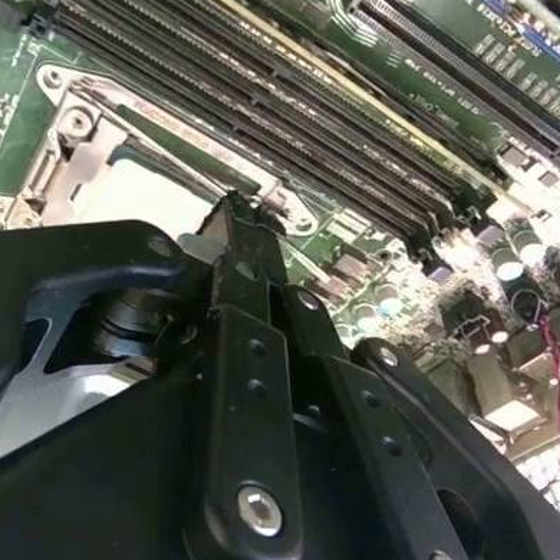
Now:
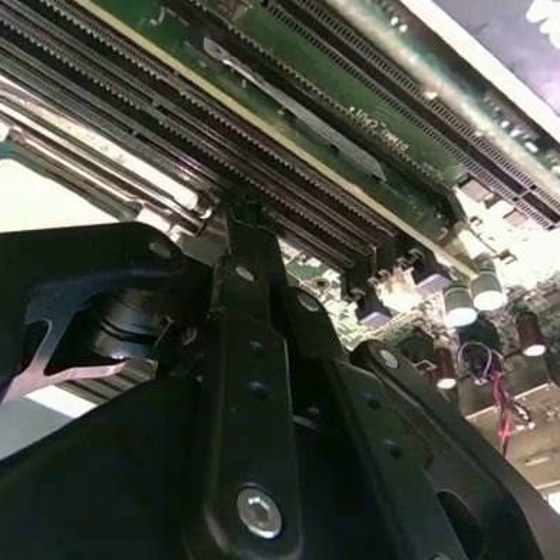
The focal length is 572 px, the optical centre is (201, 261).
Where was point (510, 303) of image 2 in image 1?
[548, 258]
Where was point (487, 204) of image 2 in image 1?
[524, 168]
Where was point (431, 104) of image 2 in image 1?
[479, 79]
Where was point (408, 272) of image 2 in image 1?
[465, 230]
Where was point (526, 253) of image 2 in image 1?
[558, 211]
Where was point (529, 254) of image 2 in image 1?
out of view
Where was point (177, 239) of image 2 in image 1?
hidden
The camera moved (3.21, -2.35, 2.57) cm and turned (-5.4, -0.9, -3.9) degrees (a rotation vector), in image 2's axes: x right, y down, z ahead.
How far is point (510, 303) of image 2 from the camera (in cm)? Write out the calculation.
Match in image 1: (548, 258)
Lens distortion: small
Without the rotation = (548, 258) rotated by (5.4, 0.9, 3.9) degrees = (563, 228)
Disparity in y = 228 - 303 = -75 px
Pixels from centre = 228 - 261 = -33 px
Depth = (focal length * move down - pixels from centre * move ahead) / disparity = (572 * (-2.35) - (-33) * 2.57) / (-75) = (-1344.2 - (-84.81)) / (-75) = -1259.39 / (-75) = 16.8 cm
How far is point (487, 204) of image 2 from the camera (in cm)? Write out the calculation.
Match in image 1: (524, 168)
Lens distortion: small
Without the rotation = (524, 168) rotated by (5.4, 0.9, 3.9) degrees = (550, 134)
Disparity in y = 134 - 204 = -70 px
Pixels from centre = 134 - 261 = -127 px
Depth = (focal length * move down - pixels from centre * move ahead) / disparity = (572 * (-2.35) - (-127) * 2.57) / (-70) = (-1344.2 - (-326.39)) / (-70) = -1017.81 / (-70) = 14.5 cm
